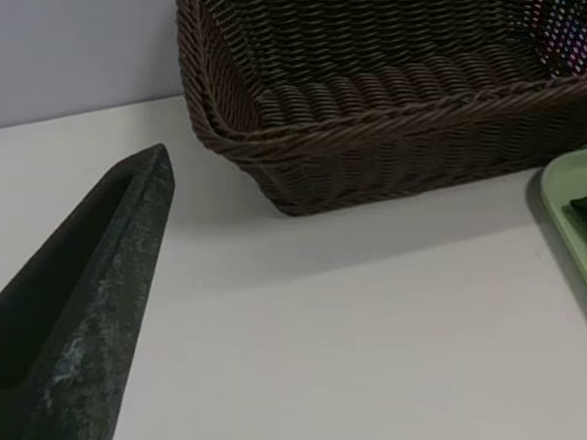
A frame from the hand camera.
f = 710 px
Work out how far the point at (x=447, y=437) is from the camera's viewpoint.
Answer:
36.5 centimeters
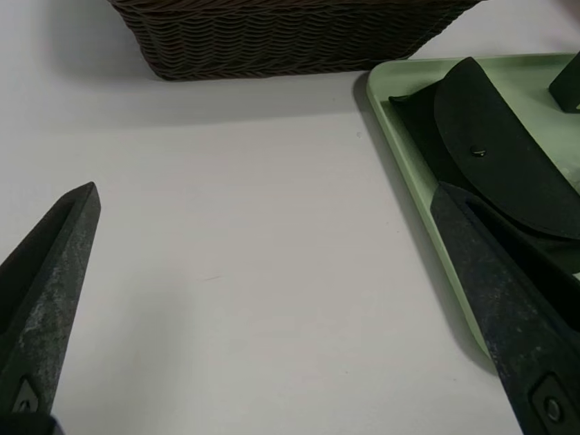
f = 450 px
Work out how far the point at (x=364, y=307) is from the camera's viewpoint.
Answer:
28.4 centimeters
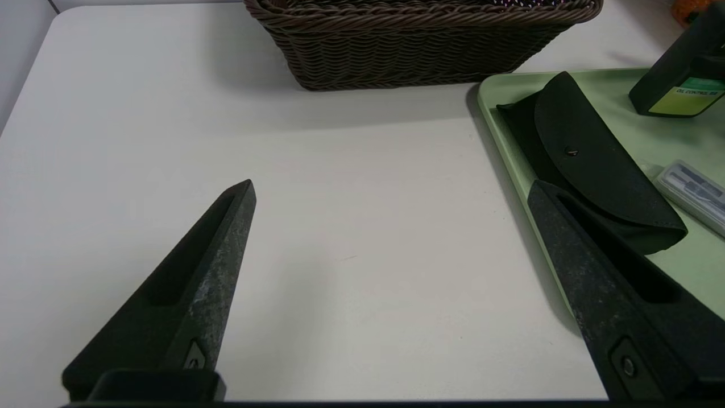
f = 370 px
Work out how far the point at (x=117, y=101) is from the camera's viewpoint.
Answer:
33.6 centimeters
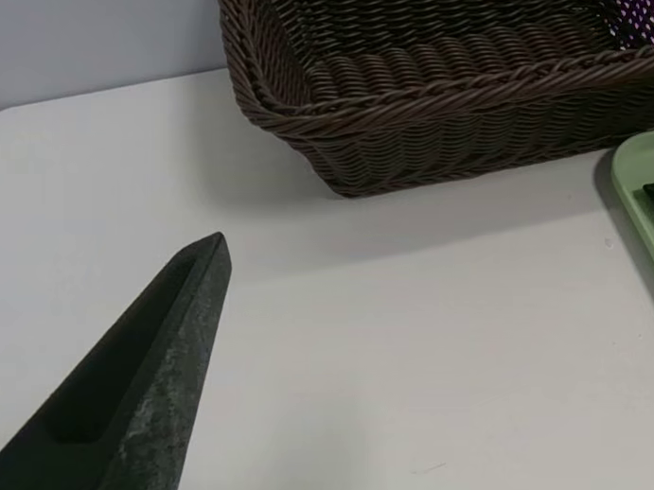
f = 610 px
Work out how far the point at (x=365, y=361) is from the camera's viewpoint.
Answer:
32.4 centimeters
